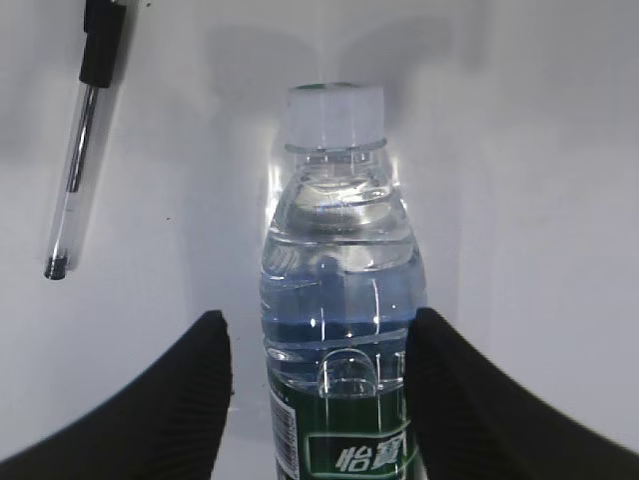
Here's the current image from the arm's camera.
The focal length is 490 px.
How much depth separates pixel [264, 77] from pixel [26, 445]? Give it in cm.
6.2
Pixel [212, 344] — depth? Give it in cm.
10.0
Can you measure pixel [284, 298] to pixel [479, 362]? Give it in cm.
8.9
